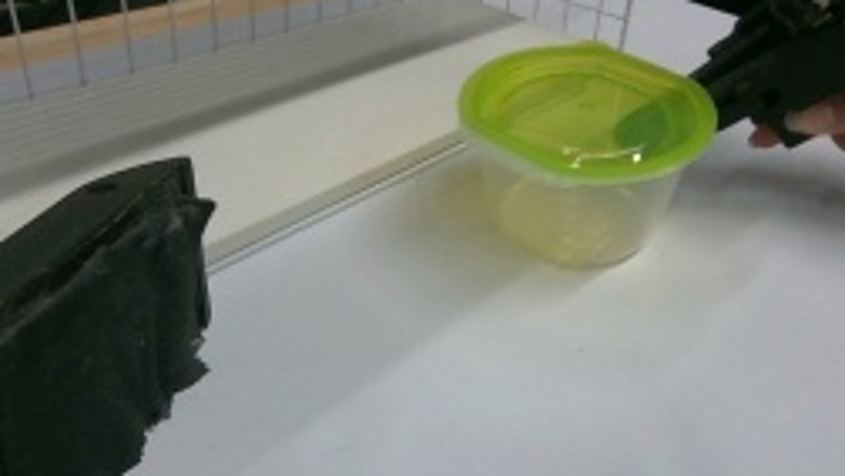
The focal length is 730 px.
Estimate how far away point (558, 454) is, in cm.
22.6
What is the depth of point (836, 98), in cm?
32.3
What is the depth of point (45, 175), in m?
0.298
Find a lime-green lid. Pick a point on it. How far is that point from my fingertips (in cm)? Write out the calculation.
Where the fingertips would meet: at (555, 206), depth ≈ 11.2 cm
Lime-green lid: at (575, 105), depth ≈ 33.4 cm
Ahead = object depth - fingertip depth = 33.4 - 11.2 = 22.2 cm
Right of the fingertips ≈ 3.0 cm
Down from the fingertips ≈ -3.3 cm
Total distance = √(ahead² + right² + down²) = √(22.2² + 3.0² + (-3.3)²) = 22.6 cm
